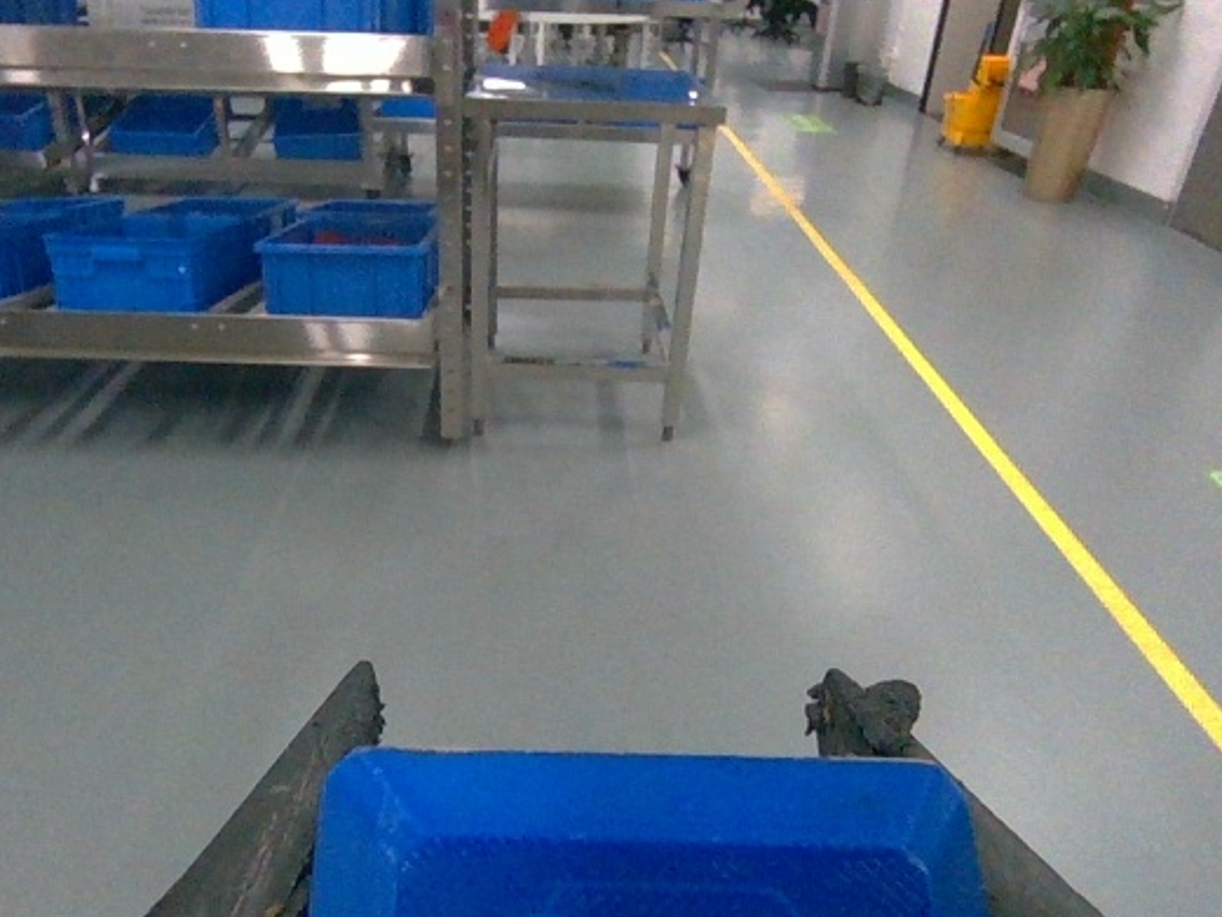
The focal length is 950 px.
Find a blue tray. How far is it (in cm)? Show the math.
Location: (484, 882)
Opposite edges: (313, 892), (983, 892)
Size in pixels = 983 − 313 = 670 px
Physical size ≈ 4.5 cm
Distance from the camera = focal length × physical size ÷ size in pixels = 950 × 4.5 ÷ 670 = 6.4 cm
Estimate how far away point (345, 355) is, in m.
2.01
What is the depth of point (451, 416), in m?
2.25
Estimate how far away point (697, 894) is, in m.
0.06
